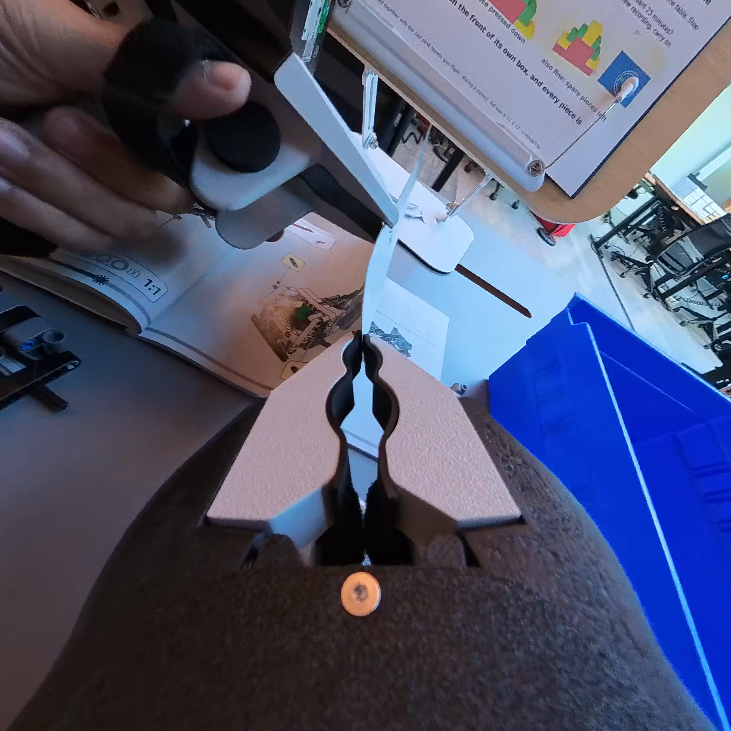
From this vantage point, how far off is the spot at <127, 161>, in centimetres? About 12.3 cm
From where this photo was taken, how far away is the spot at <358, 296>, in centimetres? About 22.9 cm
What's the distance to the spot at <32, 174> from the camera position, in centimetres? About 11.4 cm
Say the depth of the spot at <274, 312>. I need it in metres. About 0.226 m
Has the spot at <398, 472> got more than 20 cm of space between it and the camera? No
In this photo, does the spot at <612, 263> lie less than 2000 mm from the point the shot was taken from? No
